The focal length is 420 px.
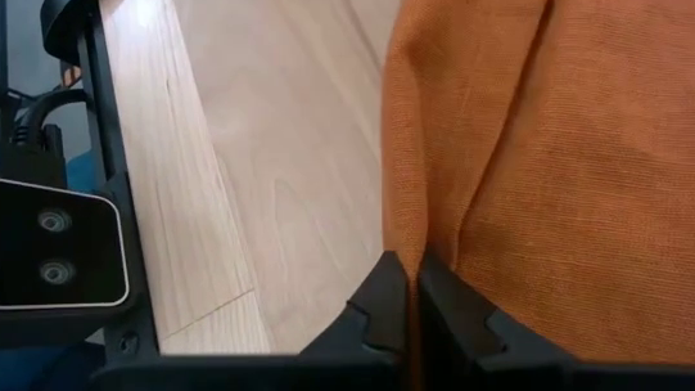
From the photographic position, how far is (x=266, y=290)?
0.13m

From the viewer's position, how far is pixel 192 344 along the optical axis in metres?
0.14

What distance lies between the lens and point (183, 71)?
0.565ft

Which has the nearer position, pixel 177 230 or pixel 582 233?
pixel 582 233

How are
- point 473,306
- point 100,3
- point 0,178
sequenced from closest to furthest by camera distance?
point 473,306 < point 0,178 < point 100,3

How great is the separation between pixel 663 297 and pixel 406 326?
0.192ft

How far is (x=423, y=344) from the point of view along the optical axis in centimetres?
8.9

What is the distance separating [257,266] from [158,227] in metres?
0.05

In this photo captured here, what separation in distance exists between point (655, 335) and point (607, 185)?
33mm

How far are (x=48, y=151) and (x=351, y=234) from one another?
4.91 inches

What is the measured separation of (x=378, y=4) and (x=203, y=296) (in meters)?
0.11

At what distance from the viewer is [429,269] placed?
0.09 metres

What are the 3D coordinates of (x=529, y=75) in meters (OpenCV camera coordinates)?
(0.048, -0.032, 0.108)

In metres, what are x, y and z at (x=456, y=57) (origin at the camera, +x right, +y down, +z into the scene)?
(0.030, -0.038, 0.113)

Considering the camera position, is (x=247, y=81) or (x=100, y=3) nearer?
(x=247, y=81)

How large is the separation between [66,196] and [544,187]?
0.15 metres

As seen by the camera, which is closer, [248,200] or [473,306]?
[473,306]

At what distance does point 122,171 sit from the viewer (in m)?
0.17

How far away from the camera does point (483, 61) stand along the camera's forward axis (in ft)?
0.37

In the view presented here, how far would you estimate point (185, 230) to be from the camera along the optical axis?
15.3 cm

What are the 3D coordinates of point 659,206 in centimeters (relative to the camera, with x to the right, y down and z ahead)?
(6.9, 0.2, 8.7)

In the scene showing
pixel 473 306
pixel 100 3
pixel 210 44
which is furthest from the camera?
pixel 100 3

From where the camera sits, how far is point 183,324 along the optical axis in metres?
0.14
